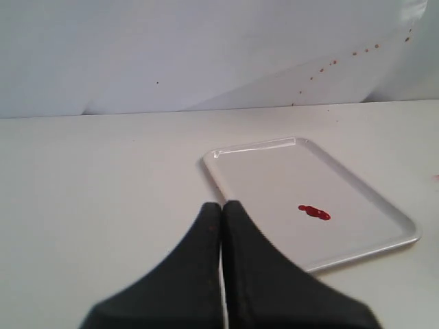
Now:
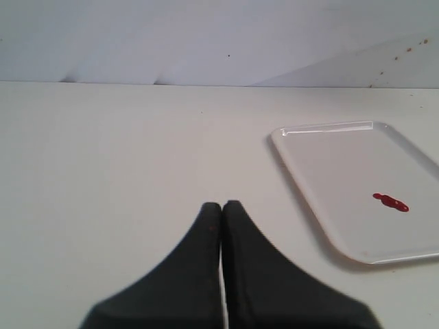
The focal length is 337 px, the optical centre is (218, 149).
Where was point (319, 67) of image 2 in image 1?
[244, 90]
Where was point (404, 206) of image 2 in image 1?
[326, 215]
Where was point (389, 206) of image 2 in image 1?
[313, 216]
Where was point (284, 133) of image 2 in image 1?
[216, 156]
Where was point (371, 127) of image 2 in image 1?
[294, 143]
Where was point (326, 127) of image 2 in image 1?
[255, 146]
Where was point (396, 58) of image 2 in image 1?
[311, 78]
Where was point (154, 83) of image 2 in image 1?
[82, 113]
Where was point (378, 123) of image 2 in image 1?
[300, 139]
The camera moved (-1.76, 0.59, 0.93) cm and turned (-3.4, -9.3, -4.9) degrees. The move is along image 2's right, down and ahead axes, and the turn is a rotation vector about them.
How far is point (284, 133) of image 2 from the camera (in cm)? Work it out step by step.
In image 1: (216, 156)
Lens distortion: small
Corrected for the turn = (216, 156) rotated by (3.4, 9.3, 4.9) degrees = (271, 138)
Shift in x = 271 − 284 = -13 px
Pixels from centre = 271 − 218 = 53 px
Depth = (focal length × move right − pixels from centre × move ahead) ÷ shift = (337 × (-1.76) − 53 × 0.93) ÷ (-13) = (-593.12 − 49.29) ÷ (-13) = -642.41 ÷ (-13) = 49.4 cm
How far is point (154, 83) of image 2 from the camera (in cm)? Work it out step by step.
In image 1: (82, 113)
Lens distortion: small
Corrected for the turn = (82, 113) rotated by (3.4, 9.3, 4.9) degrees = (145, 86)
Shift in x = 145 − 154 = -9 px, too small to triangulate
Depth ≈ 63.5 cm
